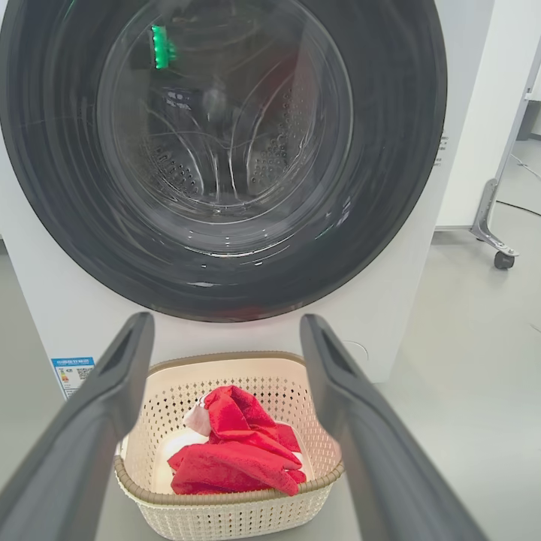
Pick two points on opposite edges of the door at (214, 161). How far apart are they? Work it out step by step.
Actual size ≈ 45.5 cm
Opposite edges: (10, 161), (430, 161)
Size in the image = 430 - 10 = 420 px
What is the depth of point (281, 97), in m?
0.43
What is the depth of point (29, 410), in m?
0.64
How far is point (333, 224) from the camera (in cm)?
45.1
